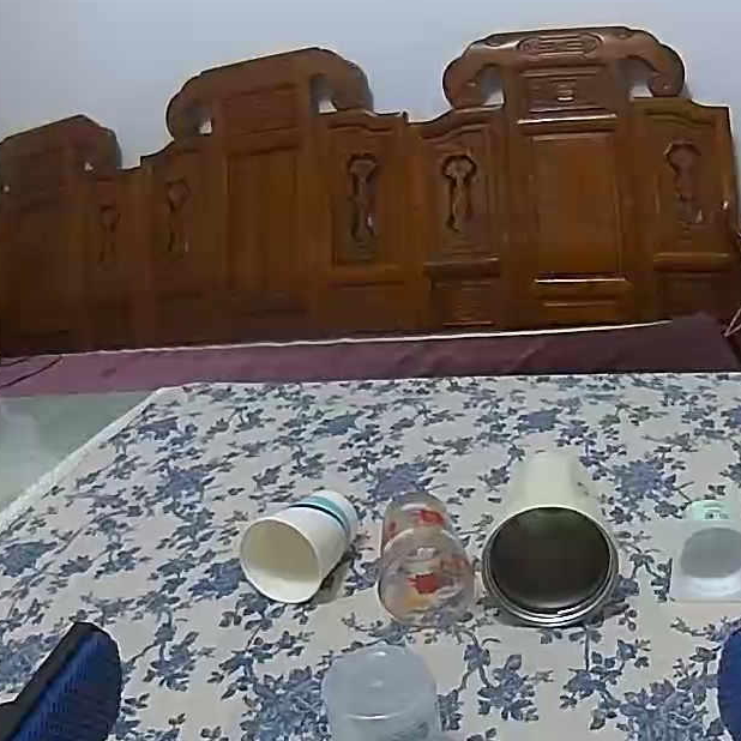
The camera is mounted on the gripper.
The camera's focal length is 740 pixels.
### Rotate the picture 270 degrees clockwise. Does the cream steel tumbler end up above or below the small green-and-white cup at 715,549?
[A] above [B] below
[B]

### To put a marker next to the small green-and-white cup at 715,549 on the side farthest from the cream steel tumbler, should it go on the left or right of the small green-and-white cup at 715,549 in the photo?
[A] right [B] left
[A]

